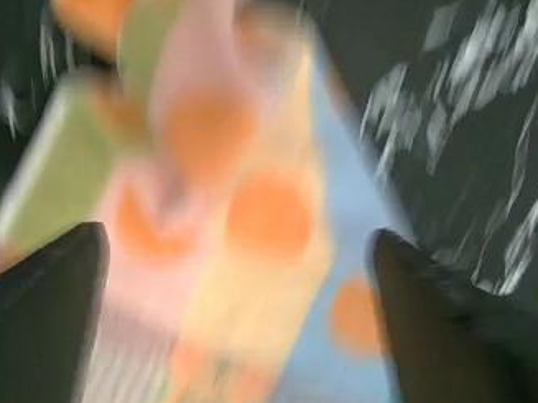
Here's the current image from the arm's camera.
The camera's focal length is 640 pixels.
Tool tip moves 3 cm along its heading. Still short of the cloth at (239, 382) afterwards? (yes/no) Yes.
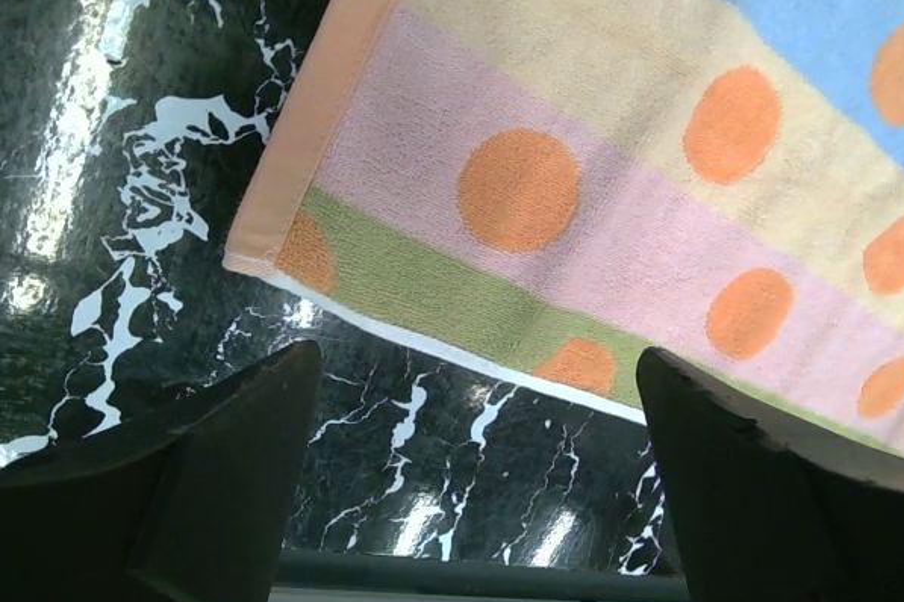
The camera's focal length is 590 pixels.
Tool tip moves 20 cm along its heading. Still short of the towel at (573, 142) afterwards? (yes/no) No.
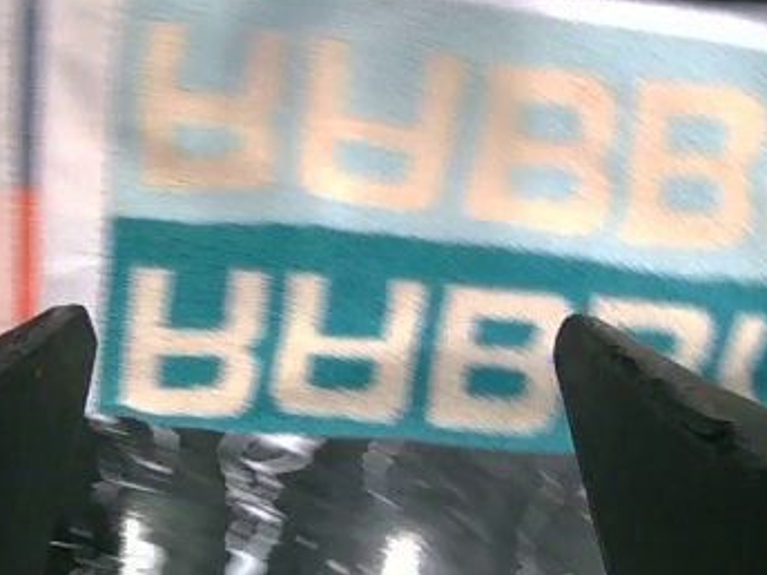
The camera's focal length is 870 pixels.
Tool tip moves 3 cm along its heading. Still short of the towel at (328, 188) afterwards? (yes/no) Yes.
